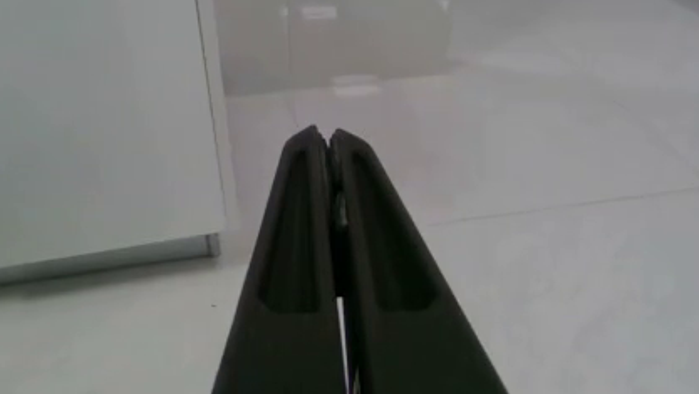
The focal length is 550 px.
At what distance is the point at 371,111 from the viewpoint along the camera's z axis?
1.226 metres

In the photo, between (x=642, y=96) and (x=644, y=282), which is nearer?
(x=644, y=282)

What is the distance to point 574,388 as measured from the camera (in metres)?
0.807

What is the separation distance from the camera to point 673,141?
48.40 inches

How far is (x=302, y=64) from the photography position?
4.388ft

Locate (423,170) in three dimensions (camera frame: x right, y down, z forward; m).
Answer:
(0.142, -0.054, 1.116)

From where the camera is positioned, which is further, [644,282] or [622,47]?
[622,47]

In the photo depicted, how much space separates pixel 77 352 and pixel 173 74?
17.48 inches

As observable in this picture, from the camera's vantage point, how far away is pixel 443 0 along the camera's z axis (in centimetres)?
132.2

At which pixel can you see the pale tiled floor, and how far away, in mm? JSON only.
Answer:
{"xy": [594, 245], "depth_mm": 975}

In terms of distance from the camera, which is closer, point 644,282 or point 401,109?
point 644,282

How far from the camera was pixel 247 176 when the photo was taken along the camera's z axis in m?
1.070

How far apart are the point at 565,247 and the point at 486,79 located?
1.687 feet

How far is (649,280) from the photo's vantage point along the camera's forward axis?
3.071 ft

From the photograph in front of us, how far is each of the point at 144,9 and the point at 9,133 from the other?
237mm

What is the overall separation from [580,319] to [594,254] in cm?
13.3

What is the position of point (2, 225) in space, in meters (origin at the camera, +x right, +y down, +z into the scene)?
(-0.481, 0.041, 0.716)

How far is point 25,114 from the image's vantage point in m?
0.617
